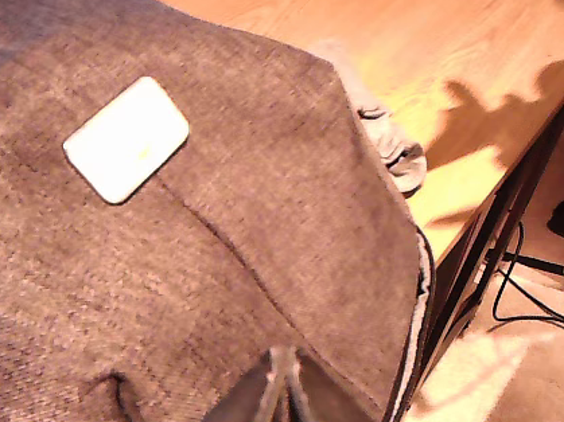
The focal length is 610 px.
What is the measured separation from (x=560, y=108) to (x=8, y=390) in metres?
0.495

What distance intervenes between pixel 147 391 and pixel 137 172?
85mm

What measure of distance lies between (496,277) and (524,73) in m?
0.887

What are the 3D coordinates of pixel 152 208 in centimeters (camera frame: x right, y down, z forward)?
(-4.8, -0.1, 22.3)

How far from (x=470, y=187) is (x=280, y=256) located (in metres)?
0.250

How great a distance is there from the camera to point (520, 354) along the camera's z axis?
123.2 centimetres

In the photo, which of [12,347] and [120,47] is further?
[120,47]

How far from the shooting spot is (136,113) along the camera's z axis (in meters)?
0.231

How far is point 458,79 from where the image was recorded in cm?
54.3

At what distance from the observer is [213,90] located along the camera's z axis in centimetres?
25.1

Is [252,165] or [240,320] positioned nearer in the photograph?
[240,320]

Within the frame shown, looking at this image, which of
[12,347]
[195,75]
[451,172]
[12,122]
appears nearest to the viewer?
[12,347]

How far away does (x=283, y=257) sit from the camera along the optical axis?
0.847 ft

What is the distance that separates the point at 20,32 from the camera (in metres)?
0.236

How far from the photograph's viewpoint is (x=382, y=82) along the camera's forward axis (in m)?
0.541

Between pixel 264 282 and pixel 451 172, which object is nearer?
pixel 264 282

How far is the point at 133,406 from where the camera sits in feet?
0.569

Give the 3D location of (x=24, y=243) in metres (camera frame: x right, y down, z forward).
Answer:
(-0.078, 0.010, 0.183)

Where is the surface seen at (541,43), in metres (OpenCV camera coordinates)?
(0.239, -0.154, 0.578)

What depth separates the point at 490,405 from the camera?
1163 millimetres

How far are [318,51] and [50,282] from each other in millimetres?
432

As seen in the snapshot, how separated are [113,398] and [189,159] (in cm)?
10.3

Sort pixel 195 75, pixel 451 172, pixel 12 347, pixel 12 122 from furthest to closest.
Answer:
pixel 451 172, pixel 195 75, pixel 12 122, pixel 12 347
